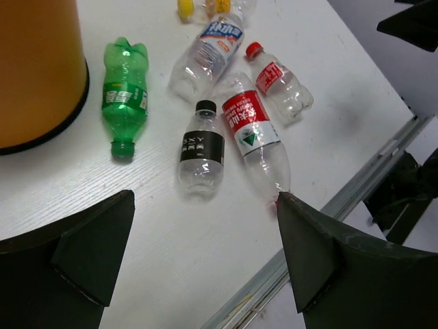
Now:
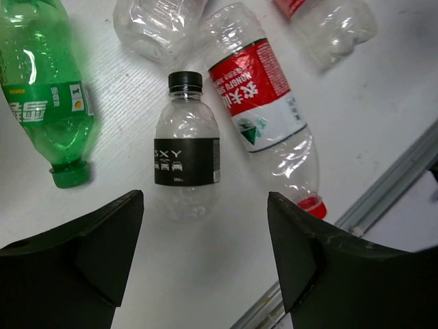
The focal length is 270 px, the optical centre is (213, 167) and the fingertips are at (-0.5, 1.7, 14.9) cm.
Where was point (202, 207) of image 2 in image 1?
[211, 183]
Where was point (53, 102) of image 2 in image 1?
[133, 96]
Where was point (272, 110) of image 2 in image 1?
[263, 125]
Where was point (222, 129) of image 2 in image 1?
[226, 141]
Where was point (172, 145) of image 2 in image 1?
[198, 134]
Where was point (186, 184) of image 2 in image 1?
[205, 158]
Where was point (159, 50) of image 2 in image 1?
[193, 89]
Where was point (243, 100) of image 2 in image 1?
[247, 117]
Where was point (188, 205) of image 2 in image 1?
[202, 177]
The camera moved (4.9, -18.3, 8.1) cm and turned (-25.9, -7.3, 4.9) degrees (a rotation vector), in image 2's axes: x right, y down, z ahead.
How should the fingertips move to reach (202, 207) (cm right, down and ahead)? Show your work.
In image 1: (211, 183)
Lens distortion: small
With the camera's turn undone = (211, 183) rotated by (25.9, 7.3, -4.9) degrees = (243, 53)
Disparity in y = 53 − 207 = -154 px
Pixels from centre = 53 − 167 = -114 px
Depth = (focal length × move down − pixels from centre × move ahead) ÷ disparity = (270 × (-18.3) − (-114) × 8.1) ÷ (-154) = (-4941 − (-923.4)) ÷ (-154) = -4017.6 ÷ (-154) = 26.1 cm
Right of the camera = (x − centre x) × depth ÷ focal length = (202 − 213) × 26.1 ÷ 270 = -1.1 cm
Down from the camera = (y − centre y) × depth ÷ focal length = (207 − 167) × 26.1 ÷ 270 = 3.9 cm
Offset = (right, down, depth) − fingertips = (-1.1, 3.9, 26.1) − (-0.5, 1.7, 14.9) = (-0.6, 2.2, 11.2) cm
Between the fingers? no
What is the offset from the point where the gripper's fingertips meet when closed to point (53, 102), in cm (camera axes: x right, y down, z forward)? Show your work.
In image 1: (133, 96)
Lens distortion: small
With the camera's turn undone = (133, 96) rotated by (25.9, 7.3, -4.9) degrees = (141, -50)
Disparity in y = -50 − 102 = -152 px
Pixels from centre = -50 − 167 = -217 px
Depth = (focal length × move down − pixels from centre × move ahead) ÷ disparity = (270 × (-18.3) − (-217) × 8.1) ÷ (-152) = (-4941 − (-1757.7)) ÷ (-152) = -3183.3 ÷ (-152) = 20.9 cm
Right of the camera ≈ -12.6 cm
Down from the camera ≈ -5.1 cm
Offset = (right, down, depth) − fingertips = (-12.6, -5.1, 20.9) − (-0.5, 1.7, 14.9) = (-12.1, -6.8, 6.0) cm
Between the fingers? no
